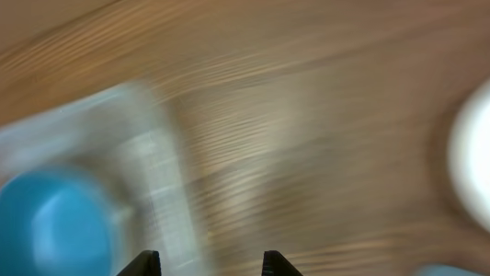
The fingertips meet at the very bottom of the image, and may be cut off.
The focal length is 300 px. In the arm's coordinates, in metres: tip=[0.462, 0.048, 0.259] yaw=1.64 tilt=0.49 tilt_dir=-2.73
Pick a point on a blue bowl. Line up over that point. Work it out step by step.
Blue bowl: pixel (49, 235)
Going straight down, the gripper lands at: (246, 195)
Error right in the image ~ -0.259 m
Error up in the image ~ -0.056 m
Image right, in the arm's axes = (cos(yaw), sin(yaw)) = (cos(1.64), sin(1.64)) = (-0.069, 0.998)
Image up, in the arm's axes = (-sin(yaw), cos(yaw)) = (-0.998, -0.069)
Move = error right * image right + error up * image up = -0.259 * (-0.069, 0.998) + (-0.056) * (-0.998, -0.069) = (0.074, -0.255) m
Target = tip + move = (0.462, 0.048) + (0.074, -0.255) = (0.536, -0.207) m
Length of the move = sqrt(0.074**2 + (-0.255)**2) = 0.266 m
Lined up to begin with (within 0.02 m)? 0.266 >= 0.02, so no
